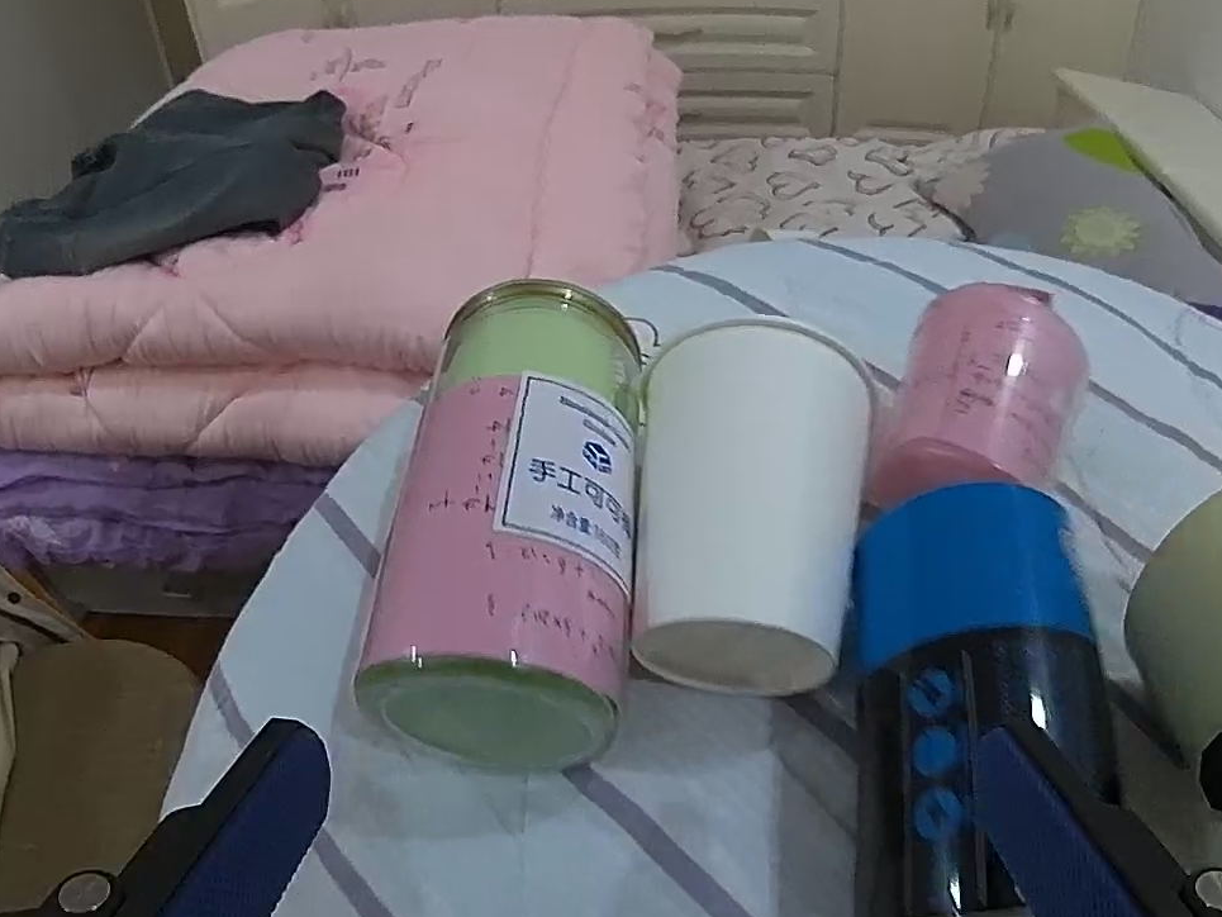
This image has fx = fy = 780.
- the white paper cup real-world length: 10 centimeters
- deeper of the pink quilt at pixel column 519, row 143 and the blue-and-black can: the pink quilt
- the white paper cup aperture needed: 6 centimeters
- the pink jar at pixel column 990, row 395 distance from the blue-and-black can at pixel column 969, row 602: 7 centimeters
